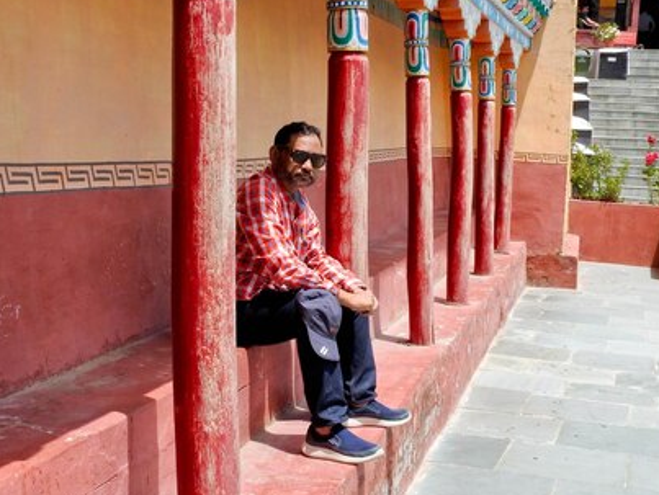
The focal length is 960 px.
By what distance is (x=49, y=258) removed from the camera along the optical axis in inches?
143

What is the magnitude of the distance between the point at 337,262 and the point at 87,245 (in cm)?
123

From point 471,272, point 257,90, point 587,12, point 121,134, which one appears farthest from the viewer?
point 587,12

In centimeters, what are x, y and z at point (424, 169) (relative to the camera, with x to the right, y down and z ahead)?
(60, -50, 612)

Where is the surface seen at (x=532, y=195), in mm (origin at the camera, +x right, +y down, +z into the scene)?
(2462, -641, 11868)

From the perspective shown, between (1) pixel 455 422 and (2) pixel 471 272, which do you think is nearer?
(1) pixel 455 422

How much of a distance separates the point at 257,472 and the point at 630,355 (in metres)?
5.28

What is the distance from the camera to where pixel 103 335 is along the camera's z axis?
13.4ft

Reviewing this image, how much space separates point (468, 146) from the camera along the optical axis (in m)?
7.53

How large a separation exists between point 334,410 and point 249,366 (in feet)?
1.45

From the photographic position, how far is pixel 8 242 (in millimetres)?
3361

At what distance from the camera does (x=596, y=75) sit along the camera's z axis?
2071 cm

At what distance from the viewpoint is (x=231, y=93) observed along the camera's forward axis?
2874 mm

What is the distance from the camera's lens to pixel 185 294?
291 centimetres

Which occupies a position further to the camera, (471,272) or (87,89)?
(471,272)

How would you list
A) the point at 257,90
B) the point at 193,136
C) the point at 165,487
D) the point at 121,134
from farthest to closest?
the point at 257,90, the point at 121,134, the point at 165,487, the point at 193,136

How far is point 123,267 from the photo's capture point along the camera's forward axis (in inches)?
166

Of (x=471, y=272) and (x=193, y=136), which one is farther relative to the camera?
(x=471, y=272)

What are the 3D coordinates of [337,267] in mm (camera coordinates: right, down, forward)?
(36, 88, 4353)

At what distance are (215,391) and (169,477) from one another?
733 mm

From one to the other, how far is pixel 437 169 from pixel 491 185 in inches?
124

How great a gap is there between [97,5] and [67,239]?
0.98m

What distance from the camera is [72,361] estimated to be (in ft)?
12.6
